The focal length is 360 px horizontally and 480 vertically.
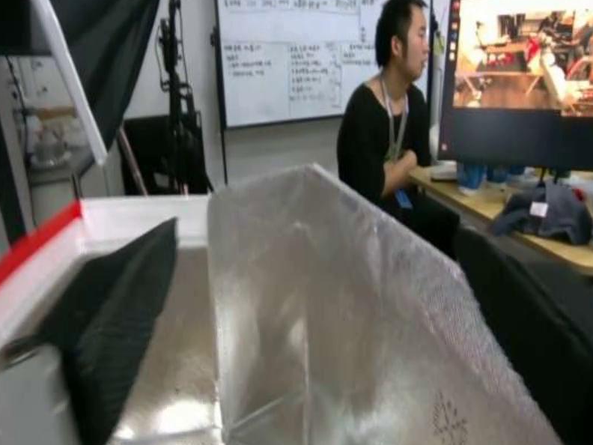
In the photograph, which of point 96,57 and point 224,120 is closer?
point 96,57

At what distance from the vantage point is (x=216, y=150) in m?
2.442

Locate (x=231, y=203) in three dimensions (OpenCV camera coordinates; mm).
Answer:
(-53, -12, 297)

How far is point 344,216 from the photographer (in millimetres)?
299

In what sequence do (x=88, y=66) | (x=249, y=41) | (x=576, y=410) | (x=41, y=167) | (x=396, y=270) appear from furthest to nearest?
1. (x=249, y=41)
2. (x=41, y=167)
3. (x=88, y=66)
4. (x=396, y=270)
5. (x=576, y=410)

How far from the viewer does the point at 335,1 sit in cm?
234.3

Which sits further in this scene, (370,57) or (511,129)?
(370,57)

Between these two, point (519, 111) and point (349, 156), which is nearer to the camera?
point (519, 111)

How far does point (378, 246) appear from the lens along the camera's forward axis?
0.873 ft

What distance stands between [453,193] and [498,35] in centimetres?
38.5

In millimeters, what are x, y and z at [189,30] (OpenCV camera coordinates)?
(-672, -899, 2231)

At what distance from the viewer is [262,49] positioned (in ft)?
7.500

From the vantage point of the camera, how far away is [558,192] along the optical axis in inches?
39.27

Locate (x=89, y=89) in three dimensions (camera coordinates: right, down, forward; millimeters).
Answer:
(-574, -276, 979)

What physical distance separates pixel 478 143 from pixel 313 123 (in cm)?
165.4

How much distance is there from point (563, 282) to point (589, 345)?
0.018 m

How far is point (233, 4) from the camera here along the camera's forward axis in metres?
2.188

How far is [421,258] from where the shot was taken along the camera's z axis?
0.754 ft

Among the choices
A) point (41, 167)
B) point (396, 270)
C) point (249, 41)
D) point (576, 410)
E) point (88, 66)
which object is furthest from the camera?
point (249, 41)

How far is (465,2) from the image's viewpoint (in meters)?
1.062

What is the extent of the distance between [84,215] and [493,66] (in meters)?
1.133

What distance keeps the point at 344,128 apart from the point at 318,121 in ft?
3.361

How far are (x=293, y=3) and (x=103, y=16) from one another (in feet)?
4.967
